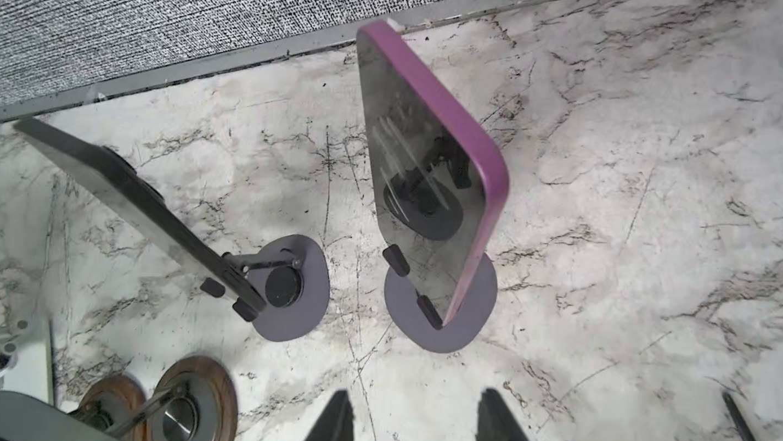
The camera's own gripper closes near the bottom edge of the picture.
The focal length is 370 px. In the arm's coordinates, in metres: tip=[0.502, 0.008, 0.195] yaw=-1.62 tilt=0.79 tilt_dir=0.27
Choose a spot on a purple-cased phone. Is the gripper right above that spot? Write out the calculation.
Purple-cased phone: pixel (439, 184)
Going straight down, the gripper lands at: (483, 350)
Gap right in the image: about 0.008 m, ignoring height (the point only appears left of the landing spot because of the viewpoint)
Gap up in the image: about 0.058 m
Image right, in the arm's axes = (cos(yaw), sin(yaw)) = (cos(-1.62), sin(-1.62)) = (-0.049, -0.999)
Image up, in the arm's axes = (-sin(yaw), cos(yaw)) = (0.999, -0.049)
Move = gap right * image right + gap up * image up = 0.008 * (-0.049, -0.999) + 0.058 * (0.999, -0.049) = (0.058, -0.011) m
New position = tip + move = (0.502, 0.008) + (0.058, -0.011) = (0.560, -0.003) m
Length of the move = sqrt(0.058^2 + (-0.011)^2) = 0.059 m
Lined up (within 0.02 m)? 0.059 >= 0.02, so no
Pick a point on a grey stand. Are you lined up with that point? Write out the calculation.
Grey stand: pixel (446, 340)
Going straight down, the gripper lands at: (483, 350)
Gap right in the image: about -0.026 m
Gap up in the image: about 0.006 m
Image right, in the arm's axes = (cos(yaw), sin(yaw)) = (cos(-1.62), sin(-1.62)) = (-0.049, -0.999)
Image up, in the arm's axes = (-sin(yaw), cos(yaw)) = (0.999, -0.049)
Move = gap right * image right + gap up * image up = -0.026 * (-0.049, -0.999) + 0.006 * (0.999, -0.049) = (0.007, 0.026) m
New position = tip + move = (0.502, 0.008) + (0.007, 0.026) = (0.509, 0.034) m
Length of the move = sqrt(0.007^2 + 0.026^2) = 0.027 m
Lined up (within 0.02 m)? 0.027 >= 0.02, so no
